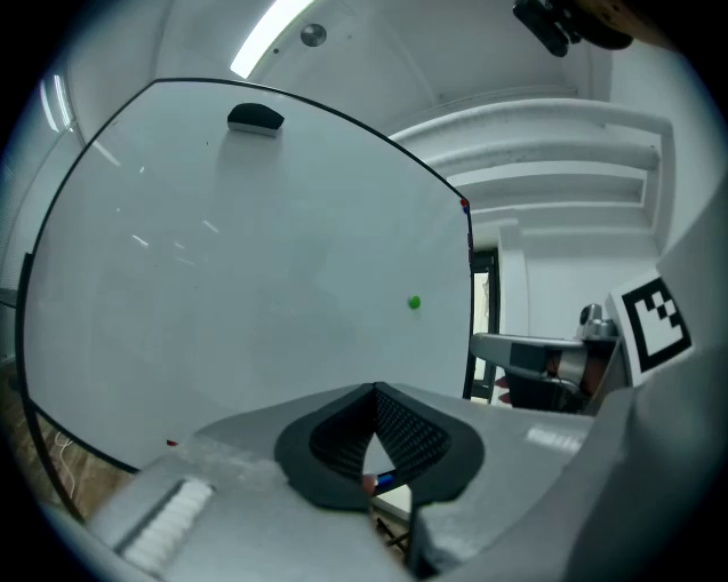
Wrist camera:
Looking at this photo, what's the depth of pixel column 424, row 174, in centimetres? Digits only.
47.7
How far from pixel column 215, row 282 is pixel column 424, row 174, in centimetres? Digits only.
61.3
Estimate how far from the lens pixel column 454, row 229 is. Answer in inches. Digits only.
19.8
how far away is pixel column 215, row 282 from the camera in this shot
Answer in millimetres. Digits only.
210
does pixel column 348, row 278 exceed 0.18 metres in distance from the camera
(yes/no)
yes
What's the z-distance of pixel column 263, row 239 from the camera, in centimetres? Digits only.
25.1
